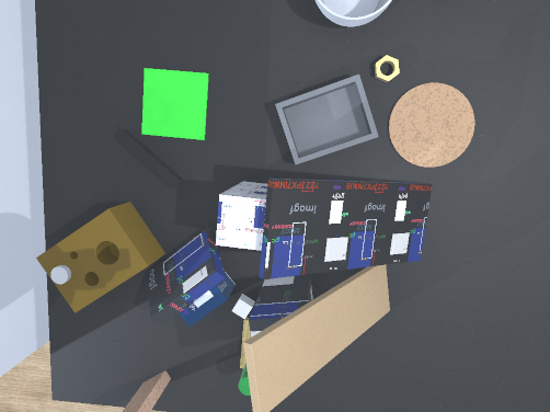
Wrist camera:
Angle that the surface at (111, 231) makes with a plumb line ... 90°
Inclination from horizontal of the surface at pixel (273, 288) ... 90°
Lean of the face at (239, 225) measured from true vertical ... 90°
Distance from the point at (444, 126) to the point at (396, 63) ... 9.4 centimetres
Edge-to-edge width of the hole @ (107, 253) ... 2.9 centimetres
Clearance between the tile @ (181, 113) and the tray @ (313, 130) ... 8.8 centimetres
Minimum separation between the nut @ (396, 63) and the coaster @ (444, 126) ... 2.3 centimetres
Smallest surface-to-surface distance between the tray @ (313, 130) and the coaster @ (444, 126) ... 1.7 centimetres
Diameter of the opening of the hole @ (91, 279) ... 1.8 centimetres
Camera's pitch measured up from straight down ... 11°
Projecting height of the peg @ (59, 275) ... 0.7 centimetres
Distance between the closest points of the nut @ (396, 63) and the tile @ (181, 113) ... 20.0 centimetres
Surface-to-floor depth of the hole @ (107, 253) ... 3.2 centimetres
